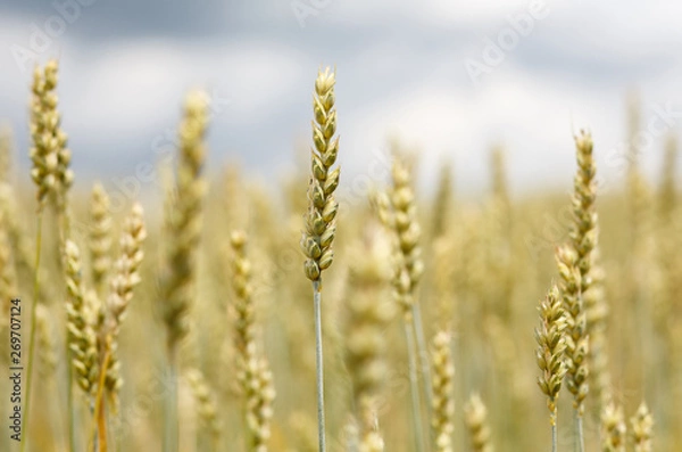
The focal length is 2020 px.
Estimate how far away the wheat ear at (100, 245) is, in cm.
97.3
